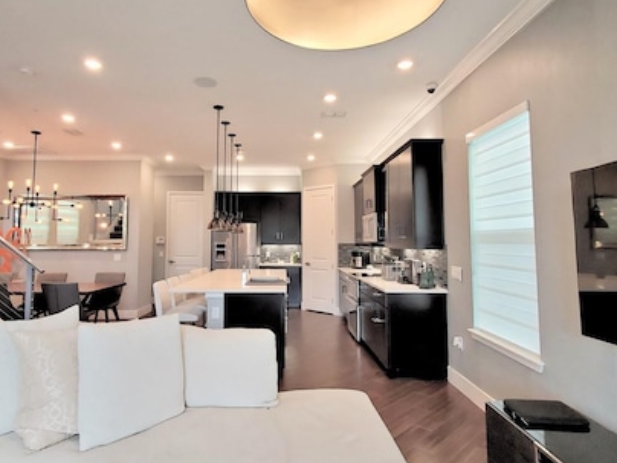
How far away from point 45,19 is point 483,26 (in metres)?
3.17

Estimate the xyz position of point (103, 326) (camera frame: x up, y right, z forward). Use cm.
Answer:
(-48, -106, 189)

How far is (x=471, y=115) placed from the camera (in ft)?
11.5

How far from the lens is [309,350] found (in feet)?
16.7

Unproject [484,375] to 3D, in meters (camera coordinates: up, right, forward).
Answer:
(-1.18, 1.45, 3.39)

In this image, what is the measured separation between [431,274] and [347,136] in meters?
2.60

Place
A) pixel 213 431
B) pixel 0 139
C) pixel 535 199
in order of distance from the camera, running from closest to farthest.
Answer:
pixel 213 431 < pixel 535 199 < pixel 0 139

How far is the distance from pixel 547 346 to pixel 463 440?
0.92m

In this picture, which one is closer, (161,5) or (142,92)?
(161,5)

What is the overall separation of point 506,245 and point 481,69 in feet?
4.90

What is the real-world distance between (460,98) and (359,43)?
266cm

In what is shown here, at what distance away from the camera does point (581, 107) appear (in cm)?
223

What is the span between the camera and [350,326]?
233 inches

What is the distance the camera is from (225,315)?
4086 millimetres

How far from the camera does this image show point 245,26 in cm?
265

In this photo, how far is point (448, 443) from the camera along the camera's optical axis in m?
2.84

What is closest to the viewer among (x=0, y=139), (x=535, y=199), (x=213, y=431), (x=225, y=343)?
(x=213, y=431)

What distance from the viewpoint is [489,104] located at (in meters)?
3.21

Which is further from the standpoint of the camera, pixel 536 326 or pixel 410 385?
pixel 410 385

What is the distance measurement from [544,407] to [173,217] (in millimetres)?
7705

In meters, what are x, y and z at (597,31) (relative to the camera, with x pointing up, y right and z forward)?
(1.07, 1.52, 2.10)

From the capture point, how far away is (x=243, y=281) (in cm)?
445

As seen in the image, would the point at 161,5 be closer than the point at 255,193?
Yes
